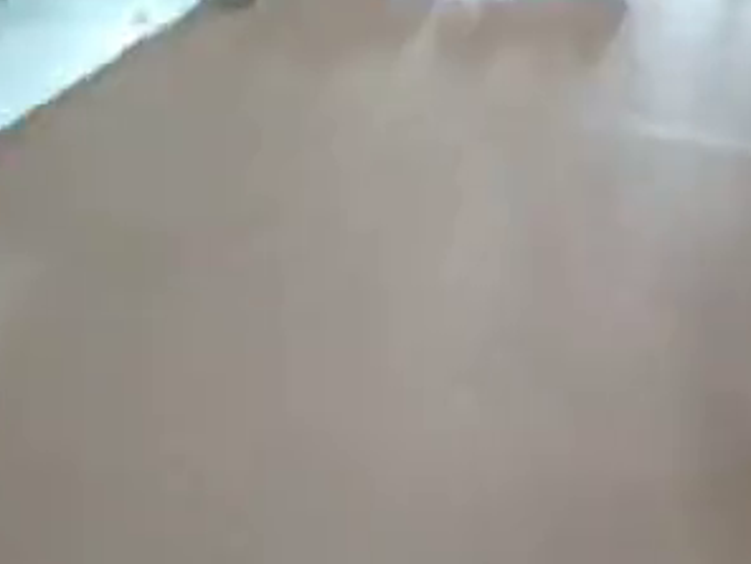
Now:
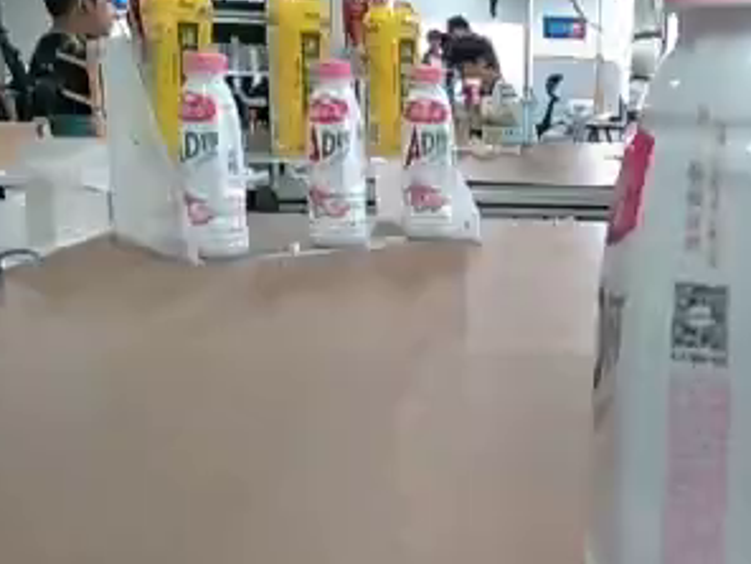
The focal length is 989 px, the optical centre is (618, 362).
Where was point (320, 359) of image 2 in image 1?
[553, 130]
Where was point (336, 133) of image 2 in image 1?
out of view
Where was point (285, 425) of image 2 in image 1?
[554, 193]
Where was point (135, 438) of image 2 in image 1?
[452, 188]
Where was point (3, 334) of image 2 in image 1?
[292, 63]
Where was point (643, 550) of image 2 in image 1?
out of view
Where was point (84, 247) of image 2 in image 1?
out of view
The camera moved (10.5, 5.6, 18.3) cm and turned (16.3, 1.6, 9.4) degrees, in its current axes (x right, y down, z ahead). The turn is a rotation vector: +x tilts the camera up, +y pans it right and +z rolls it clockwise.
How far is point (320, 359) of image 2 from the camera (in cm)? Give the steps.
Match in image 1: (553, 130)
Lens distortion: small
Without the rotation = (553, 130) rotated by (-16.3, -1.6, -9.4) degrees = (514, 430)
Disparity in x = 514 - 320 = 194 px
Pixels from centre = 514 - 618 = -104 px
Depth = (focal length * move right - pixels from centre * move ahead) / disparity = (989 * 10.5 - (-104) * 18.3) / 194 = (10384.5 - (-1903.2)) / 194 = 12287.7 / 194 = 63.3 cm
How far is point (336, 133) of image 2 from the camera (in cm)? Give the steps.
Match in image 1: out of view, so can't triangulate
Estimated depth: about 106.1 cm
